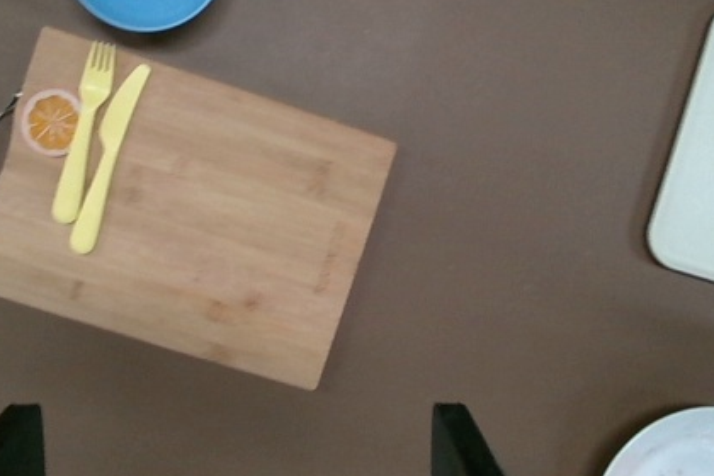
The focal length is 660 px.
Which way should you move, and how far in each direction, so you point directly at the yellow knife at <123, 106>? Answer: Left by 128 millimetres, up by 80 millimetres
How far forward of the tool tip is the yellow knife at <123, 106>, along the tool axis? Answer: 418 millimetres
